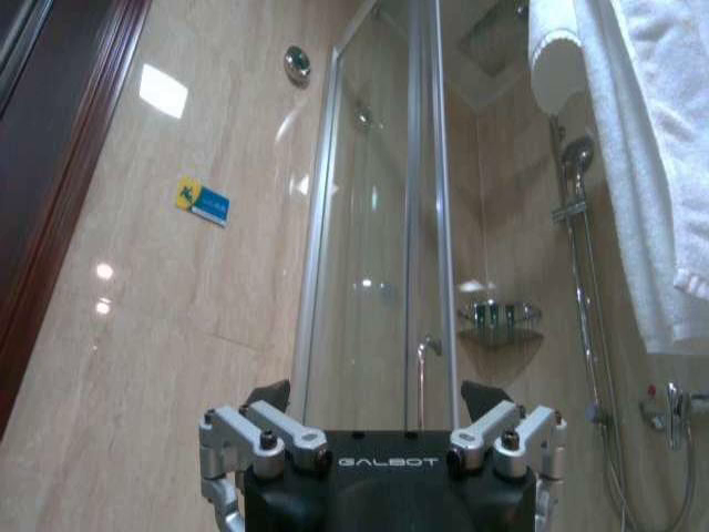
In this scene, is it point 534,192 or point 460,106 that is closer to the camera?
point 534,192

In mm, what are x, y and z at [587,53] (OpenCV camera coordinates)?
(384, -272, 599)

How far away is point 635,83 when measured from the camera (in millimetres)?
477

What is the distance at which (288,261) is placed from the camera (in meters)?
0.99

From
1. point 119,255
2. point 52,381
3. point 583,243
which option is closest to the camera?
point 52,381

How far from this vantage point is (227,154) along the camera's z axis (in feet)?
3.13

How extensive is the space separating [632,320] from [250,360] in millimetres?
1104

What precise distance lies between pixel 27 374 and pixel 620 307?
1477 mm

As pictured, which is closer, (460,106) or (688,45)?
(688,45)

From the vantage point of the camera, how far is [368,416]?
68.2 cm

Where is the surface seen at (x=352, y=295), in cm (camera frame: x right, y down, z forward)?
(-1.2, 4.2, 83.5)

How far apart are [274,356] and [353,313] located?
0.772ft

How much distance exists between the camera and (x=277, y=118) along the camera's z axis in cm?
107.8

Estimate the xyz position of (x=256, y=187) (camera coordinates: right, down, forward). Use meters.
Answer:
(-0.276, -0.170, 0.981)

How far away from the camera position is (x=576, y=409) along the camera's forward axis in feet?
3.76

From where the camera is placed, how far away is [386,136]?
0.89 m

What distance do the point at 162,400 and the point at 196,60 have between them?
0.66m

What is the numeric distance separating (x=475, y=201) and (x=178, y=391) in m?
1.35

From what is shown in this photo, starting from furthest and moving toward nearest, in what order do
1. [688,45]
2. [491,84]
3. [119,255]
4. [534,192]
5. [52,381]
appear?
[491,84] > [534,192] > [119,255] > [52,381] > [688,45]

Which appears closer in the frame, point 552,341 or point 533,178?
point 552,341

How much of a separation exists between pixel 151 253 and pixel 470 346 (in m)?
1.10

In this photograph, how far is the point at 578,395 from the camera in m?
1.15

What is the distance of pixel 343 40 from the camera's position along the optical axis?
4.004 ft
